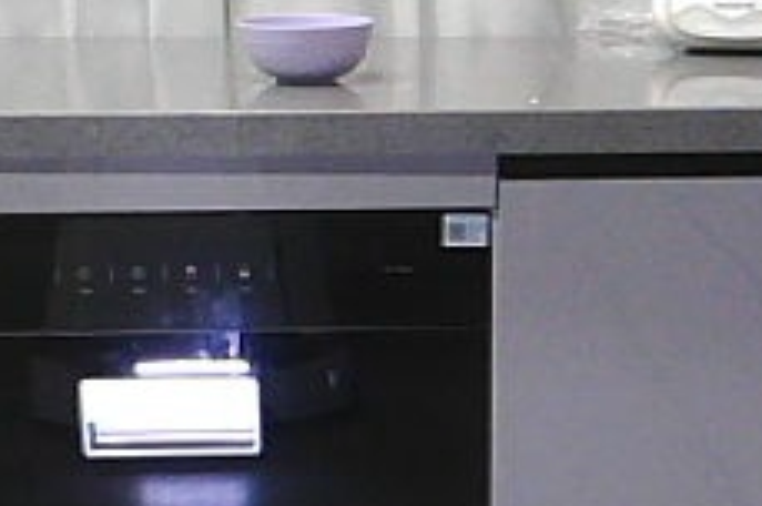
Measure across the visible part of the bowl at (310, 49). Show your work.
Real size ≈ 11.0 cm
Edges: (247, 49), (364, 49)
Size in pixels = 364 - 247 = 117 px
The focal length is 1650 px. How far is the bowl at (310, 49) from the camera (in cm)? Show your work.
Distance from the camera = focal length * real size / size in pixels = 1650 * 11.0 / 117 = 155.1 cm
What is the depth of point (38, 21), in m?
2.028
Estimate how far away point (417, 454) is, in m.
1.540
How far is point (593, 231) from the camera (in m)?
1.476
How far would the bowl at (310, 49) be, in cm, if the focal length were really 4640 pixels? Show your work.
Distance from the camera = focal length * real size / size in pixels = 4640 * 11.0 / 117 = 436.2 cm
